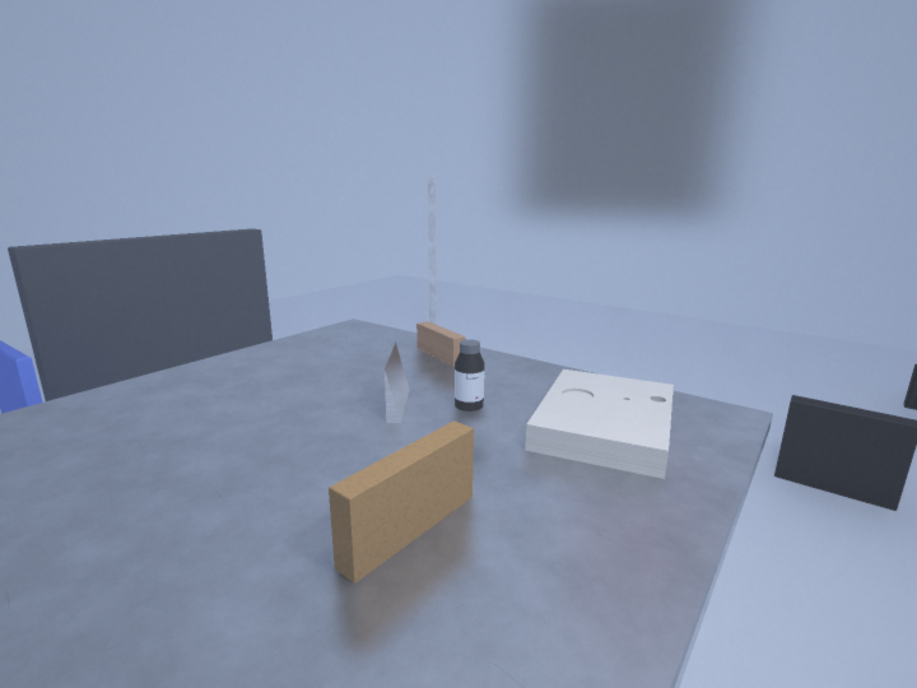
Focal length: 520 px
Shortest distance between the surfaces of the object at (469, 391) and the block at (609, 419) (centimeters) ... 9.5 centimetres
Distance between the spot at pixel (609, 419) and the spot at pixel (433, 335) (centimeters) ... 42.4 centimetres
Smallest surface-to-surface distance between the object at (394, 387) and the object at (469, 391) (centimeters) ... 7.5 centimetres
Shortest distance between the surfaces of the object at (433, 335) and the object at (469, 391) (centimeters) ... 15.1 centimetres
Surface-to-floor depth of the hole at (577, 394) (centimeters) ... 0.5 centimetres
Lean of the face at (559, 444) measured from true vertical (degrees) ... 0°
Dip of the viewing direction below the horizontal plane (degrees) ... 17°
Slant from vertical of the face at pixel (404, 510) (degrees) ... 0°
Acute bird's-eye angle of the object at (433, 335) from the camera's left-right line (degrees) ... 55°
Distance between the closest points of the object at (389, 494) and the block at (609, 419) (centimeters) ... 12.5 centimetres
